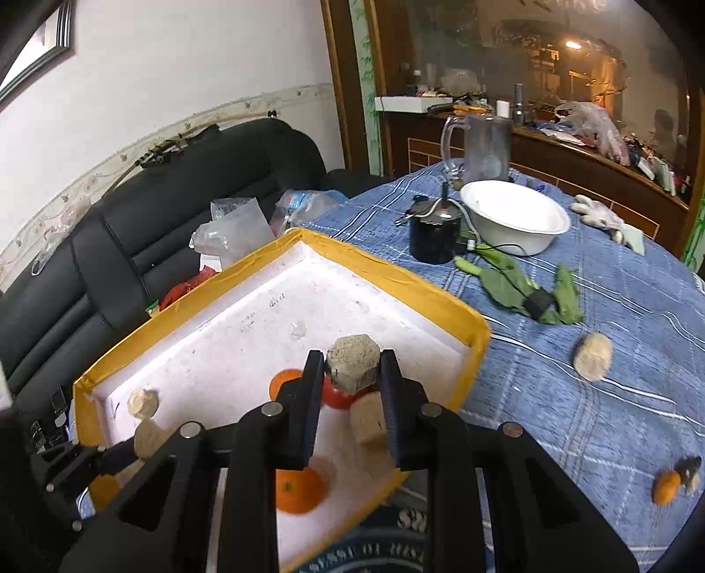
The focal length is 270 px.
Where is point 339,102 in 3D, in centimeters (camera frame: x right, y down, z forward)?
(-4.4, -87.2, 103.8)

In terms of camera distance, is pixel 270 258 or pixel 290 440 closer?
pixel 290 440

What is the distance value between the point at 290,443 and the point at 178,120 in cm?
122.3

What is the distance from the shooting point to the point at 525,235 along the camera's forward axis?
0.243 metres

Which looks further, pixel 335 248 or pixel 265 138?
pixel 265 138

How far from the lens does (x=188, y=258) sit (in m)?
0.772

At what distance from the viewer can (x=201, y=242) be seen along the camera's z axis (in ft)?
1.794

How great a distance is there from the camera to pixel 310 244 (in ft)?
0.963

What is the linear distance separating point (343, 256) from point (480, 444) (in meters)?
0.226

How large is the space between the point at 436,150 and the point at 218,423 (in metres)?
1.000

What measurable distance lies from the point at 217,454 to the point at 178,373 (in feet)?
0.636

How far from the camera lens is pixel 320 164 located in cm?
113.2

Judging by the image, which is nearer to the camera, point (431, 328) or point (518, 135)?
point (431, 328)

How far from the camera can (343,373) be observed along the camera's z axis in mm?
109

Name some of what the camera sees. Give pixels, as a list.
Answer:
- orange [282, 381]
- red fruit [335, 397]

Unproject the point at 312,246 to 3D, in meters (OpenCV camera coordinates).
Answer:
(-0.040, -0.048, 0.293)

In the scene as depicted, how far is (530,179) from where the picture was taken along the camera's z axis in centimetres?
44.1

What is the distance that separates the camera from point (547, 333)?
0.648 feet
